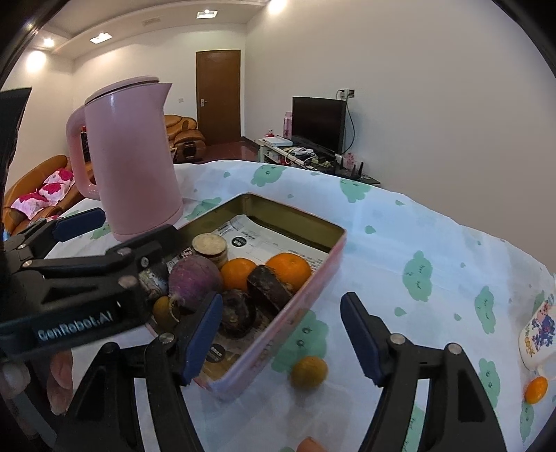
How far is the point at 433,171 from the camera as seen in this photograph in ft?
3.23

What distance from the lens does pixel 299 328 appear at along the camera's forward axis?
0.18 metres

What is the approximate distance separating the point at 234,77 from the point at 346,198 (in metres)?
4.42

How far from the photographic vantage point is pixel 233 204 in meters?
0.28

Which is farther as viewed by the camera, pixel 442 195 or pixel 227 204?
pixel 442 195

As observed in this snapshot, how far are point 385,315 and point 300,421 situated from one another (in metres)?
0.13

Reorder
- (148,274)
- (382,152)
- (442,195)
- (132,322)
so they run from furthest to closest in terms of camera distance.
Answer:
1. (382,152)
2. (442,195)
3. (148,274)
4. (132,322)

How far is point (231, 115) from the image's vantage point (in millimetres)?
3688

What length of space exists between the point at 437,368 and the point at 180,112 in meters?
4.48

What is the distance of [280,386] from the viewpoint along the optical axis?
13.7cm

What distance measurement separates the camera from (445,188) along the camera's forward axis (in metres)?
0.94

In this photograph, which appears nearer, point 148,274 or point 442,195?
point 148,274

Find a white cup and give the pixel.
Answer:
[537,339]

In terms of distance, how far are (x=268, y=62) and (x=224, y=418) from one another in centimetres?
352.2

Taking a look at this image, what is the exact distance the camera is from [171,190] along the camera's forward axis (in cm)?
28.9

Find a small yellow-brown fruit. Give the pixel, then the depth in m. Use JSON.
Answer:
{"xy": [309, 371], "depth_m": 0.130}

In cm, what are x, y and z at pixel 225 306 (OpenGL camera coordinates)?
(-4.5, -5.4, -16.5)

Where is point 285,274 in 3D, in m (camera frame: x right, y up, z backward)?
(0.004, -0.031, -0.184)

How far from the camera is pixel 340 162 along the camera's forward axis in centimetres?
144.7
